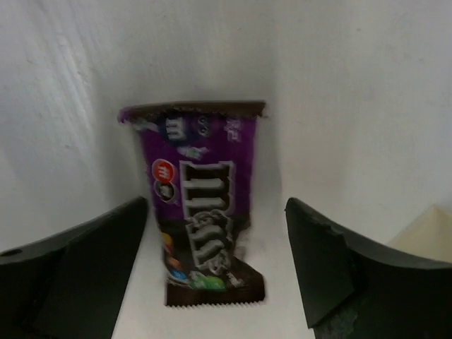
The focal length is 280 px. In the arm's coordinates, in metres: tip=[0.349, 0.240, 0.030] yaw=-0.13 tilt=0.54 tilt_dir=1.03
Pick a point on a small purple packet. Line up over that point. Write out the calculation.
Small purple packet: pixel (198, 144)
Going straight down, the gripper lands at: (214, 204)
Error right in the picture ≈ -0.010 m
Error up in the picture ≈ 0.039 m
Picture right, in the arm's axes = (cos(yaw), sin(yaw)) = (cos(-0.13), sin(-0.13)) = (0.992, -0.130)
Picture up, in the arm's axes = (-sin(yaw), cos(yaw)) = (0.130, 0.992)
Move = error right · picture right + error up · picture up = -0.010 · (0.992, -0.130) + 0.039 · (0.130, 0.992) = (-0.005, 0.040) m
New position = tip + move = (0.349, 0.240) + (-0.005, 0.040) = (0.344, 0.280) m
Distance to move = √((-0.005)² + 0.040²) = 0.040 m
Lined up before the move (within 0.02 m)? 0.040 ≥ 0.02, so no
